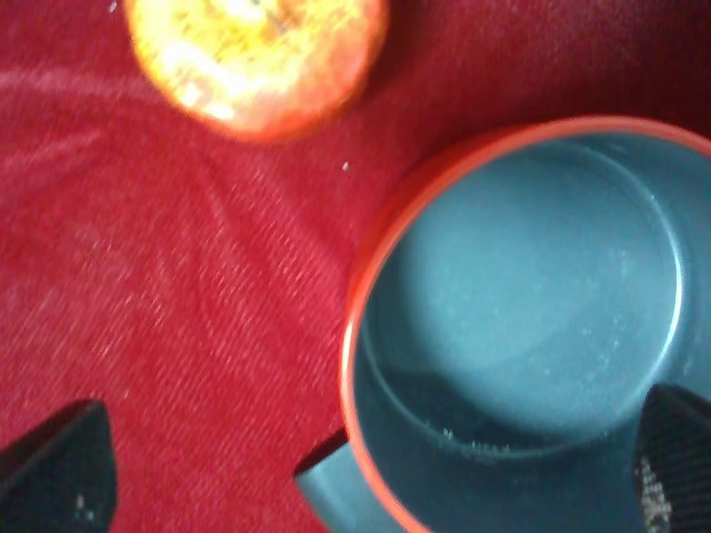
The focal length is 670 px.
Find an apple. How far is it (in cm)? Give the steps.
Pixel: (262, 69)
Endpoints: (144, 71), (368, 71)
Apparent size = 368 − 144 = 224 px
Real size ≈ 5.9 cm
Depth = focal length × real size ÷ apparent size = 670 × 5.9 ÷ 224 = 17.6 cm
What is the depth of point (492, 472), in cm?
27.0
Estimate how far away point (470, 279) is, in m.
0.266
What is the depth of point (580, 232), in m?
0.264
